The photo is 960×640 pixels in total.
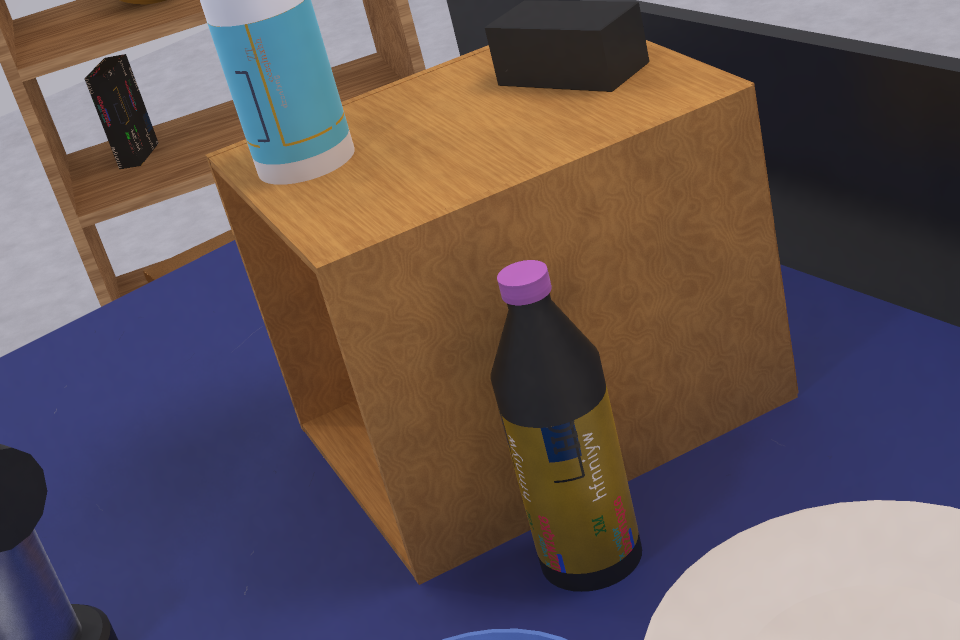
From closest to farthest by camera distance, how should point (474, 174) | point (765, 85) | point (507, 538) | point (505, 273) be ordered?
point (505, 273) → point (474, 174) → point (507, 538) → point (765, 85)

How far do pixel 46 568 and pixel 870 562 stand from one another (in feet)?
1.675

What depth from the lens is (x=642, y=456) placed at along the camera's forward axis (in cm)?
101.4

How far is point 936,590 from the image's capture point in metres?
0.852

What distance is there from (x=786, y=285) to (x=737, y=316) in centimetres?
20.5

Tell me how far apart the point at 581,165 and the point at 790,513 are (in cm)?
25.3

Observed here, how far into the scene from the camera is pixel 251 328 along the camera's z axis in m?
1.344

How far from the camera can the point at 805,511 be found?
90.8cm

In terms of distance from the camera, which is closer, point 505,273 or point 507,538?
point 505,273

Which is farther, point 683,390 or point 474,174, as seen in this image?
point 683,390

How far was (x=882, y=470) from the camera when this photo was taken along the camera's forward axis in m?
0.964

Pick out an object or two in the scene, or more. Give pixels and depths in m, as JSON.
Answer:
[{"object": "box", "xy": [568, 44], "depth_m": 0.983}]

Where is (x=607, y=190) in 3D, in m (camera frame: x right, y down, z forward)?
(0.080, -0.082, 0.919)

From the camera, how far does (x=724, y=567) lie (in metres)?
0.888

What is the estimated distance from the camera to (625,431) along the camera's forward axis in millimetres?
999

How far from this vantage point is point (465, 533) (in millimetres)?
972

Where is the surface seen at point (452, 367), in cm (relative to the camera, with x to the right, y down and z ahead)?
(-1.7, 3.0, 91.9)

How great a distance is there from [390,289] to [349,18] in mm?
4386
